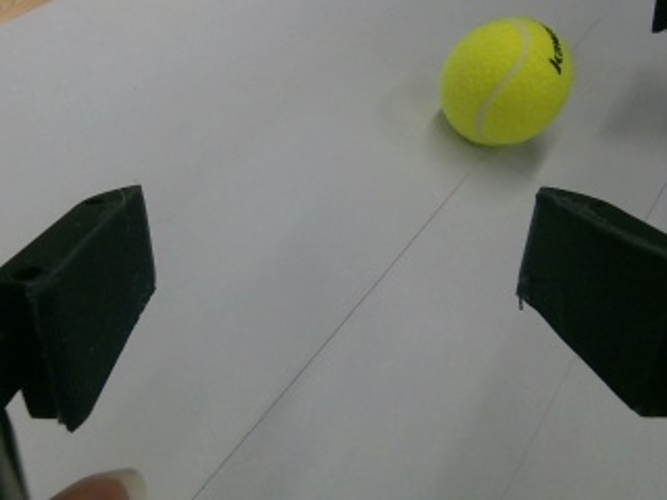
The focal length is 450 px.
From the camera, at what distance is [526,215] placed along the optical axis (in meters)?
0.255

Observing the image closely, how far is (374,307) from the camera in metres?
0.214

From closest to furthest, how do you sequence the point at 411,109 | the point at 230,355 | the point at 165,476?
the point at 165,476, the point at 230,355, the point at 411,109

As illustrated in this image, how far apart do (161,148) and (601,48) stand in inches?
12.76

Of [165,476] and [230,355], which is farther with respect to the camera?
[230,355]

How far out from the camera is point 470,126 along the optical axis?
25.1cm

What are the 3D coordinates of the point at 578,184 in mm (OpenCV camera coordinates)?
(143, -38, 272)

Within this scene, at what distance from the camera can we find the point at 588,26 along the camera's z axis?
1.174 ft

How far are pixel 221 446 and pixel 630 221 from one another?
155 mm

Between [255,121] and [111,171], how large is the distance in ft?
0.283

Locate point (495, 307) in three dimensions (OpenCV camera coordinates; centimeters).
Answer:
(7.7, 2.8, 22.2)

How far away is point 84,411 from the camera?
0.072 metres

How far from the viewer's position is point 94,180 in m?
0.230

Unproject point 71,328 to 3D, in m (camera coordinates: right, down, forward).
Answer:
(-0.041, 0.012, 0.068)

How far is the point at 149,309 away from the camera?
0.649 ft

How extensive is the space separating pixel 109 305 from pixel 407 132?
23.0cm

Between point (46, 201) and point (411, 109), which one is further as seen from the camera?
point (411, 109)

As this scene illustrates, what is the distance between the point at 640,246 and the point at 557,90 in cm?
19.0

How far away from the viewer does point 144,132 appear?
9.88 inches

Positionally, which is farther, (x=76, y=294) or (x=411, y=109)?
(x=411, y=109)

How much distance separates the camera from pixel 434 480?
0.585 feet

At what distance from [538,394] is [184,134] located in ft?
0.736

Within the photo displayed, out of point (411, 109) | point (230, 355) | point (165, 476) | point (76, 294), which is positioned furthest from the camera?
point (411, 109)
